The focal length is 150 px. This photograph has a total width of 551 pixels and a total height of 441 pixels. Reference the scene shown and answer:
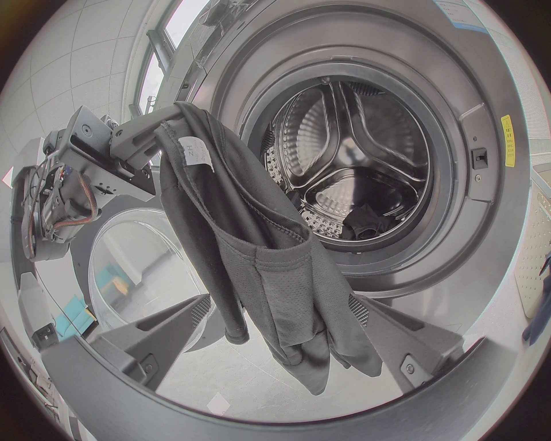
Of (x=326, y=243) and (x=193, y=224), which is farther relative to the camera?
(x=326, y=243)

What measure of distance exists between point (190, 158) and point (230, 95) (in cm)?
18.2

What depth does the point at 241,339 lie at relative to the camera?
0.428ft

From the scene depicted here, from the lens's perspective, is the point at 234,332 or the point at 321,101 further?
the point at 321,101

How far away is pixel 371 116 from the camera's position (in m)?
0.307

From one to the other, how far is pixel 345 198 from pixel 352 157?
15.1cm

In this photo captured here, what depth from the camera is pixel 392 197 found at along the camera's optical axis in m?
0.404

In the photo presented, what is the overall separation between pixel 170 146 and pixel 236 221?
66 mm

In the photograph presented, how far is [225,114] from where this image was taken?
20.6 centimetres

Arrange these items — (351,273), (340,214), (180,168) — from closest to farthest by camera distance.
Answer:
(180,168), (351,273), (340,214)

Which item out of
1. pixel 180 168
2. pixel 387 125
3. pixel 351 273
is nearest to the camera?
pixel 180 168

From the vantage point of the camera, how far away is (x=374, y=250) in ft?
0.794

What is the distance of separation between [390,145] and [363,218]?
22.6 centimetres

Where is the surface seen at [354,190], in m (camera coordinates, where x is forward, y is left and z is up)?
(0.460, -0.264, 0.097)

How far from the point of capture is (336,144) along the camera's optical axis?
0.388 metres

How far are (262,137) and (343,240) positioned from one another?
0.267 metres

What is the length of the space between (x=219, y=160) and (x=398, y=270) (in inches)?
10.97

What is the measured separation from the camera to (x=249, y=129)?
19.8 cm

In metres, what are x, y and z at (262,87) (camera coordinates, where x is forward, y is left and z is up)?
(0.156, 0.018, 0.174)

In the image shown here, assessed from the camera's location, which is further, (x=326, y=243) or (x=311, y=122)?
(x=311, y=122)

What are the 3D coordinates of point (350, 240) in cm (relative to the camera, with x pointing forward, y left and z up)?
(30.4, -16.2, -4.6)

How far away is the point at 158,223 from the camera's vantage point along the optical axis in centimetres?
22.6

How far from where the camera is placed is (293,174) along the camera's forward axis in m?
0.551
